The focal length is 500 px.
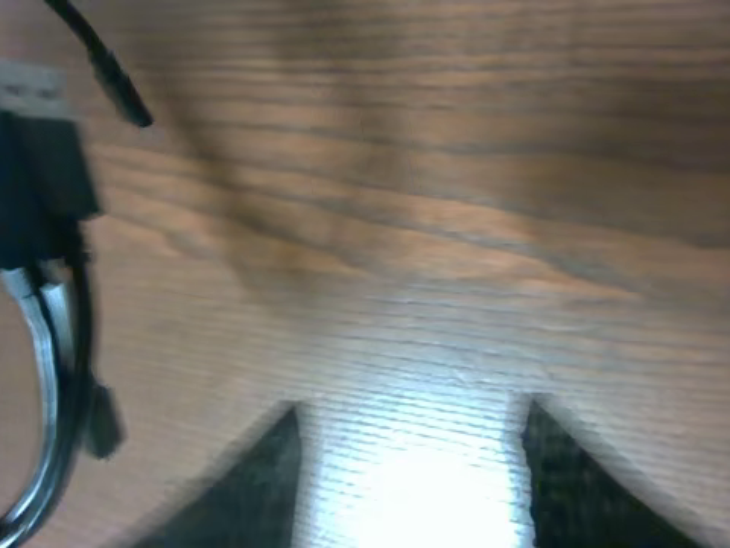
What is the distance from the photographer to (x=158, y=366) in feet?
0.812

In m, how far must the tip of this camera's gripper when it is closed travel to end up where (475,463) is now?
0.109

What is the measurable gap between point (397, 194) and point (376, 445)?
104mm

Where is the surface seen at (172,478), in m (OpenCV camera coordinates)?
(-0.092, 0.099, 0.246)

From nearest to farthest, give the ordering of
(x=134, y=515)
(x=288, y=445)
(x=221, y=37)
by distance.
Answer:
(x=288, y=445)
(x=221, y=37)
(x=134, y=515)

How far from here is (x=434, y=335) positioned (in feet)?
0.640

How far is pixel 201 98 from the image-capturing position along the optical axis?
236 mm

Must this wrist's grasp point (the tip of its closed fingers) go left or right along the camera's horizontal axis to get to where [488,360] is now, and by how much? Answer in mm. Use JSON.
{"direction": "right", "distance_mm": 41}

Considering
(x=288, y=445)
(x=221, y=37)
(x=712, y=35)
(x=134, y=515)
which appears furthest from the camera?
(x=134, y=515)

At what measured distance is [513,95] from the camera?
18.2 centimetres

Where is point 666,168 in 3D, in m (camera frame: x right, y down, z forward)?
(0.105, -0.037, 0.163)

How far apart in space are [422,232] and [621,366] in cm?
8.9

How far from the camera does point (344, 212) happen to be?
0.209 m

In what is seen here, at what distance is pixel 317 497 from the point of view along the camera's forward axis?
0.708ft

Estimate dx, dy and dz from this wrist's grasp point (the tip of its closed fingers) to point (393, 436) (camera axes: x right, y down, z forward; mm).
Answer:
(5, 32, 108)

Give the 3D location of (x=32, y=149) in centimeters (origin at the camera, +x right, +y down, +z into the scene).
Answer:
(-9.3, -3.5, 14.6)

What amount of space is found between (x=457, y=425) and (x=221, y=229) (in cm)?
13.6

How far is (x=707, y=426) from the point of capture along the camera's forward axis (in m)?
0.159

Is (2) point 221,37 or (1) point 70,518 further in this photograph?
(1) point 70,518

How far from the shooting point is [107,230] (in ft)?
0.850

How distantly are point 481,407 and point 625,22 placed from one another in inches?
5.92

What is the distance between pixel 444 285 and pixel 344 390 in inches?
2.46

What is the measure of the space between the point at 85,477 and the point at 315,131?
21.5 cm

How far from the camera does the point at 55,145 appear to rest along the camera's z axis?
0.153 metres

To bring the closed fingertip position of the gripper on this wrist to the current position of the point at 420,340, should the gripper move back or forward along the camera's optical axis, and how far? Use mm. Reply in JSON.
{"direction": "forward", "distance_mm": 103}

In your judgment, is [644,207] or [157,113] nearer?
[644,207]

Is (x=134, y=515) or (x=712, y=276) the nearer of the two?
(x=712, y=276)
